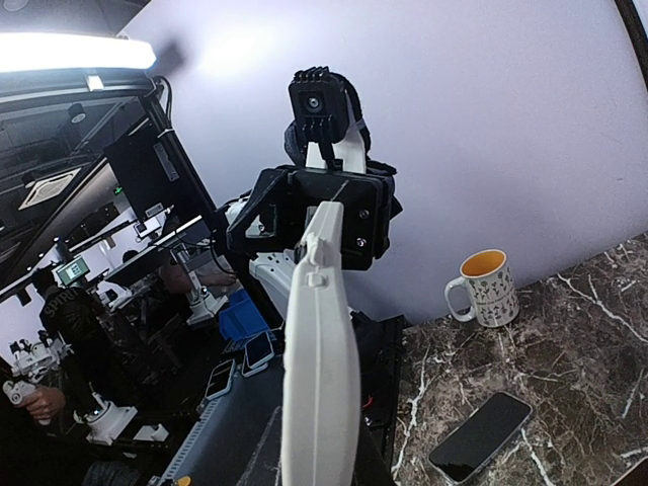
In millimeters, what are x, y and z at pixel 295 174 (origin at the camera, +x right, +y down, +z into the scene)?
(-15, -54, 268)

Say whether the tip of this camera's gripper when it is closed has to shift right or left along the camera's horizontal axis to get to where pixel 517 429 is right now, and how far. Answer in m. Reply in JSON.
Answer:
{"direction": "right", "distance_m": 0.265}

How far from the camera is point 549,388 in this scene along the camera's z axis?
0.381m

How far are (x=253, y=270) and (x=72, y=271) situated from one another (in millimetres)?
3153

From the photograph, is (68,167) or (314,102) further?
(68,167)

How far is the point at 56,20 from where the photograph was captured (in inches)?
72.02

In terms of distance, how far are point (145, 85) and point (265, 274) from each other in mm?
483

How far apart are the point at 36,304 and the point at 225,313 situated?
2.787m

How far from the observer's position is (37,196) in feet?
12.729

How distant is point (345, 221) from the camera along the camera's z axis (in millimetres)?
243

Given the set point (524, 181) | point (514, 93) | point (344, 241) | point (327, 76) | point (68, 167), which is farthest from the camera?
point (68, 167)

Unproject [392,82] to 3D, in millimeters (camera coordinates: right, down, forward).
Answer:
(143, -296, 581)

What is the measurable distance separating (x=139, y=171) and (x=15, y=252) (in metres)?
5.565

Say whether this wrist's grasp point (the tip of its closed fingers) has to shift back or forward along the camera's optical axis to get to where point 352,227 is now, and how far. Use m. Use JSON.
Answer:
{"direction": "forward", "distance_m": 0.151}

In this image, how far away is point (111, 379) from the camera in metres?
2.496

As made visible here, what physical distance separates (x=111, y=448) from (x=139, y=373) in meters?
2.594

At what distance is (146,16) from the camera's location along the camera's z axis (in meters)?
0.619

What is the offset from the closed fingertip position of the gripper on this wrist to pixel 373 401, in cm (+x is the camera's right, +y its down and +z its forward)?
(10.0, 21.6, 45.2)

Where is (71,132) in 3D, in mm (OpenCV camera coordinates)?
(-3192, -1468, 3626)

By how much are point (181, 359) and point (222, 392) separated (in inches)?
109.29

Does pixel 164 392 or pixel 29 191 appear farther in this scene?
pixel 29 191

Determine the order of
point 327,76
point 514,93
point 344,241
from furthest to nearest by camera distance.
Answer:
point 514,93
point 344,241
point 327,76

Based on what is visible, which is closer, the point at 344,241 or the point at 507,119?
the point at 344,241

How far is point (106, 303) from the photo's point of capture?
3.182 metres

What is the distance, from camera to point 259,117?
2.174 ft

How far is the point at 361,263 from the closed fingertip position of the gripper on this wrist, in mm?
163

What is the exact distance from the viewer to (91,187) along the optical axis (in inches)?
185.83
